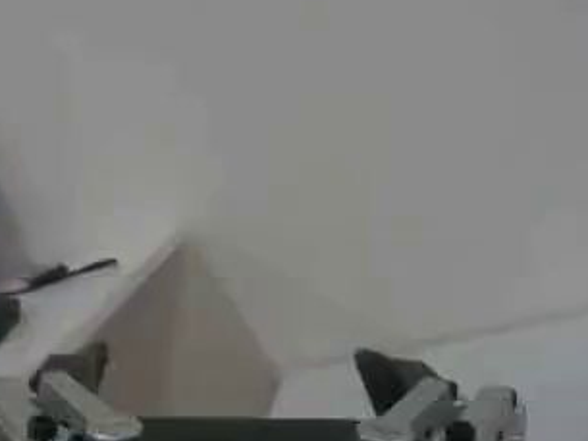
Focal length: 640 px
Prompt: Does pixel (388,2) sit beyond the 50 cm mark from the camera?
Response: yes

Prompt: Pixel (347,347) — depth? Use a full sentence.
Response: As far as I can tell, pixel (347,347) is 74.8 cm from the camera.

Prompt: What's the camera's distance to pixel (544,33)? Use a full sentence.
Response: The distance between the lens and pixel (544,33) is 62.8 cm.

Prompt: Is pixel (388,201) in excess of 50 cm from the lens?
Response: yes

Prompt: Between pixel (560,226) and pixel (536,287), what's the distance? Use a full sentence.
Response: As the crow flies, pixel (560,226) to pixel (536,287) is 6.8 cm.

